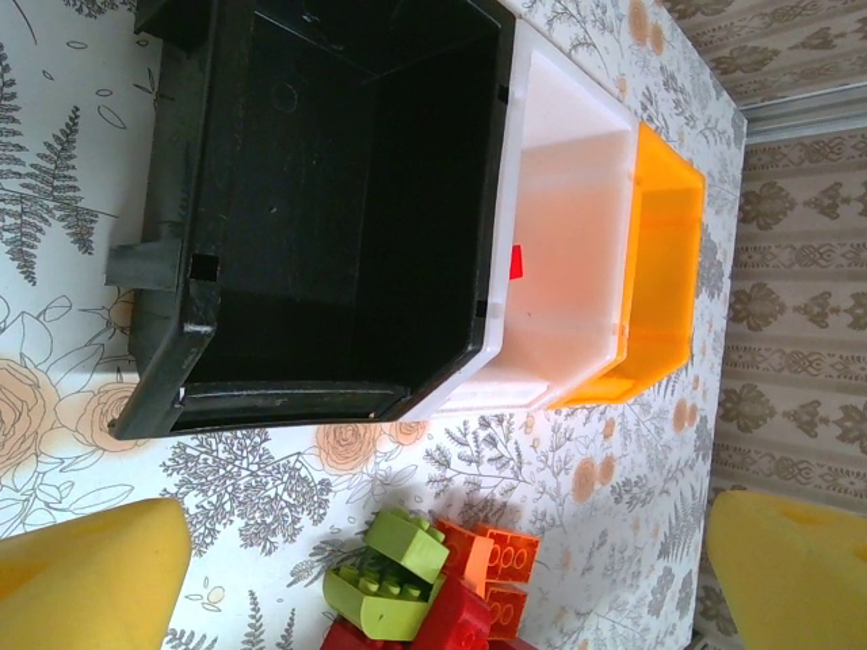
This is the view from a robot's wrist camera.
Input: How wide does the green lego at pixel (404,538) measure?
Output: 2.4 centimetres
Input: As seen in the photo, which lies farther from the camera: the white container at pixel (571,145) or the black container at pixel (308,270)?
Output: The white container
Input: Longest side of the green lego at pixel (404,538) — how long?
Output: 4.3 centimetres
